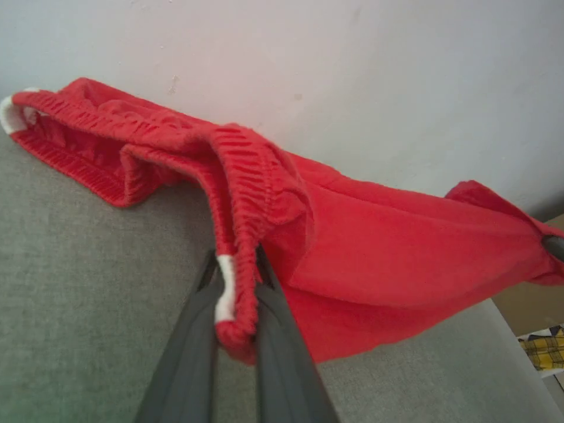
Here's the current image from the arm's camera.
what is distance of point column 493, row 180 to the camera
About 57.7 cm.
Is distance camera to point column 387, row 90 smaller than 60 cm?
Yes
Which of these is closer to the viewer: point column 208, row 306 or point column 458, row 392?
It looks like point column 208, row 306 is nearer.
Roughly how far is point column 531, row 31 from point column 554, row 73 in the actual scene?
approx 10.4 cm
